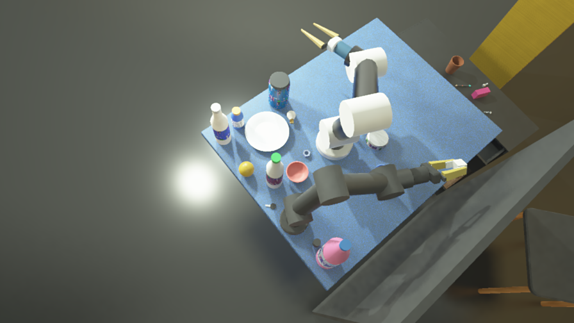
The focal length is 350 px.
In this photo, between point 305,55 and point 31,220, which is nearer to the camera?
point 31,220

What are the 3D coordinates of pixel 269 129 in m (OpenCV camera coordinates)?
(-0.070, -0.125, 1.368)

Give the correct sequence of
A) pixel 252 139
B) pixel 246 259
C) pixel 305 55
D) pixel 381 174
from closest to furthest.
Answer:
pixel 381 174, pixel 252 139, pixel 246 259, pixel 305 55

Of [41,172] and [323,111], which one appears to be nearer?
[323,111]

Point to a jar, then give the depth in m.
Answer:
(278, 90), 1.282 m

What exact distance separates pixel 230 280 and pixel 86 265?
2.753 ft

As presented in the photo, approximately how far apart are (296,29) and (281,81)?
165.0cm

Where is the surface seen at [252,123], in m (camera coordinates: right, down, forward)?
(-0.137, -0.150, 1.363)

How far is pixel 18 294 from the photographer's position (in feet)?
6.337

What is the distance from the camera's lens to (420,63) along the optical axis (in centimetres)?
154.0

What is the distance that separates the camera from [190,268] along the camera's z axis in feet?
6.681

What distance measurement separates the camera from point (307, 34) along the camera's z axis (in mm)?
1301

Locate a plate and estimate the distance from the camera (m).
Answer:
(266,131), 1.365 m

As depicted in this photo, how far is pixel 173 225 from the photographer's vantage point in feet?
6.969

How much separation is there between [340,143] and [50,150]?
200.8 cm

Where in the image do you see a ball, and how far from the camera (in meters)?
(246,169), 1.247 meters

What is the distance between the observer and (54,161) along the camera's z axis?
2.228 metres

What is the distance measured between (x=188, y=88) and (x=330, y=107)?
4.650 ft

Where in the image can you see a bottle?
(275, 172)

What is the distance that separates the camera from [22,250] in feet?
6.622

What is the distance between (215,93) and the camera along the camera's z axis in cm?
249.0
